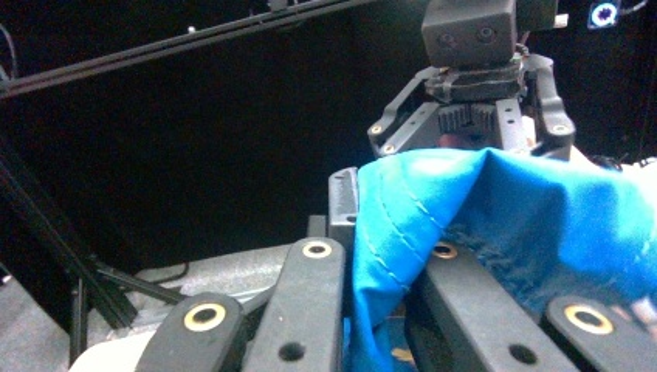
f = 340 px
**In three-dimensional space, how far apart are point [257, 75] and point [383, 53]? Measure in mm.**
344

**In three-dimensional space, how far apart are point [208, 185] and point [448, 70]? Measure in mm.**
1055

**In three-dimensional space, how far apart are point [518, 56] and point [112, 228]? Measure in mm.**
1445

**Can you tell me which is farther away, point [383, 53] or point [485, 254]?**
point [383, 53]

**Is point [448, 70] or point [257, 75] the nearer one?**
point [448, 70]

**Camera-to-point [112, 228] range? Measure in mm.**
1268

